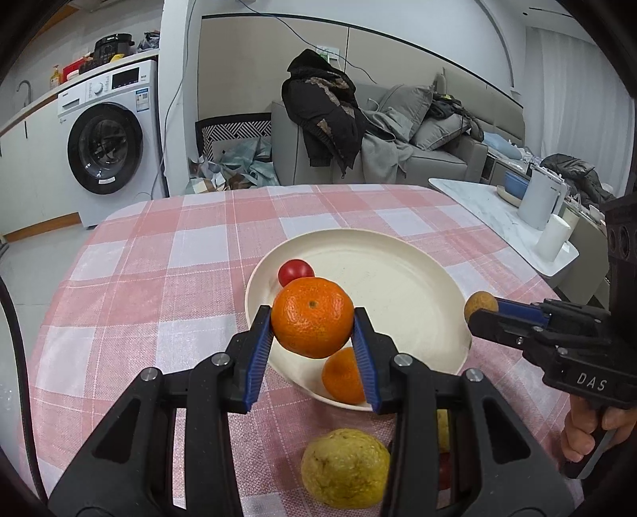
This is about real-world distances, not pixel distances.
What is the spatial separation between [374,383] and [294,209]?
30.6cm

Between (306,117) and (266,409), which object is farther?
(306,117)

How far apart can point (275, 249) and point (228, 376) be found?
164 mm

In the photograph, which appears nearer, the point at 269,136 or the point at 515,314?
the point at 515,314

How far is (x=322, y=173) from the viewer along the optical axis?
102.5cm

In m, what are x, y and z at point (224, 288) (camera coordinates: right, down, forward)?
(-0.084, 0.038, 0.223)

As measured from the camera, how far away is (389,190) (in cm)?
45.6

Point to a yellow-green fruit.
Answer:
(344, 467)

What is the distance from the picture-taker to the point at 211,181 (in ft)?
3.752

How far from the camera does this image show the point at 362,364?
0.091 meters

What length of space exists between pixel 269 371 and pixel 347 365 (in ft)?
0.205

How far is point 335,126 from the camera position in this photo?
2.871 feet

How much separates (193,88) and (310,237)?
56.03 inches

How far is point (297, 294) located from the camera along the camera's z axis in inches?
4.35

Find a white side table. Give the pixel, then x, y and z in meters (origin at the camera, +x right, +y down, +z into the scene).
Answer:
(502,223), at (0.619, -0.083, 0.615)

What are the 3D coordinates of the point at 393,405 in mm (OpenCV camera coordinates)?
(26, 51, 64)

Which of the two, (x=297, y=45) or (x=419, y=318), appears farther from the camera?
(x=297, y=45)

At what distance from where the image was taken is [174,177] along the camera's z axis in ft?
3.568

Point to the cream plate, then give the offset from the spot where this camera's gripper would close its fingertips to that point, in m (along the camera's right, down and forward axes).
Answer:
(398, 278), offset (0.092, -0.003, 0.115)

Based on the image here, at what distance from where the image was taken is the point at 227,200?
14.51 inches
